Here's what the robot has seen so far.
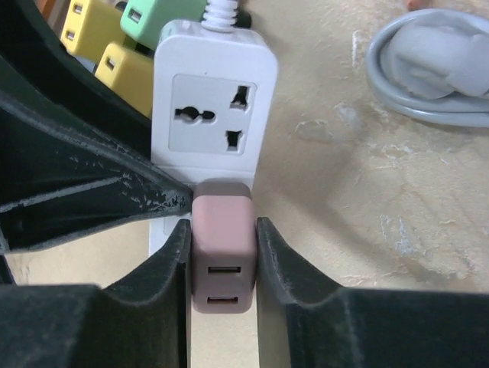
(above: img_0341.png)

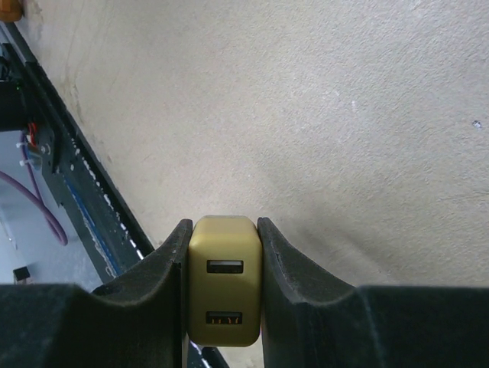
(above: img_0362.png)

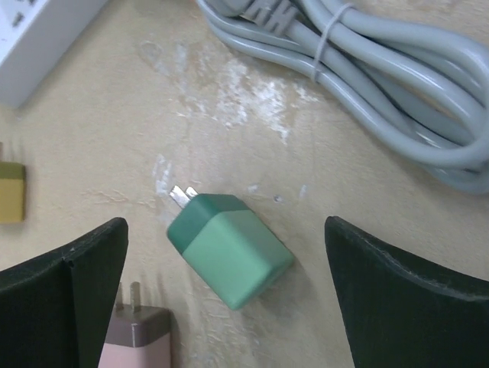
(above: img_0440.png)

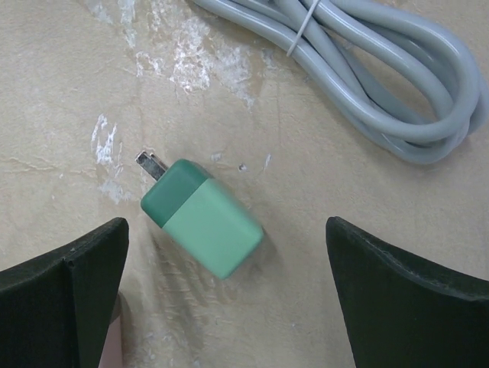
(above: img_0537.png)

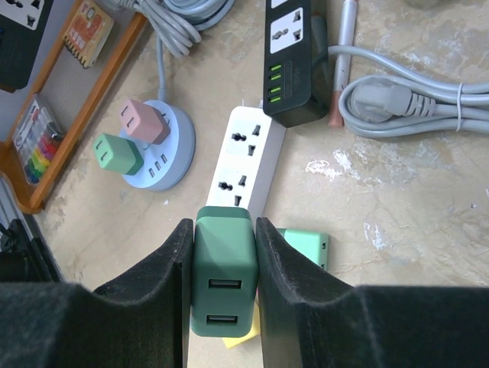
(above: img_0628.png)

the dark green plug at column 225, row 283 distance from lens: 11.7 centimeters
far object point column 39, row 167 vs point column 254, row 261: point column 39, row 167
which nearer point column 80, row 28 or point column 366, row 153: point column 366, row 153
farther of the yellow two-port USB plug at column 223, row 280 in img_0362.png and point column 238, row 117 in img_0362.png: point column 238, row 117 in img_0362.png
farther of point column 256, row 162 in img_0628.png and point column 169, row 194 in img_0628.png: point column 169, row 194 in img_0628.png
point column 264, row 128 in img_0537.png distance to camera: 16.6 centimeters
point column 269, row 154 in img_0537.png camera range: 16.6 centimeters
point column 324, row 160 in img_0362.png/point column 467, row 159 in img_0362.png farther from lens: point column 324, row 160 in img_0362.png
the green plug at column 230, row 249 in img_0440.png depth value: 12.9 centimeters
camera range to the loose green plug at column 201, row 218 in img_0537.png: 12.5 centimeters
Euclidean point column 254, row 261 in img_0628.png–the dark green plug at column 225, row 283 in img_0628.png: 1.3 centimeters
